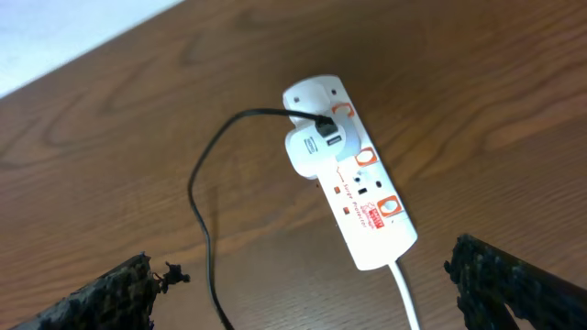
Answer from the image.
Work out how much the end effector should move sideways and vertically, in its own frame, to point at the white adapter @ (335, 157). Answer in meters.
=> 0.041 right, then 0.041 down
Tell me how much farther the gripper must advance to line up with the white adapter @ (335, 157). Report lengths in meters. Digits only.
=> 0.188
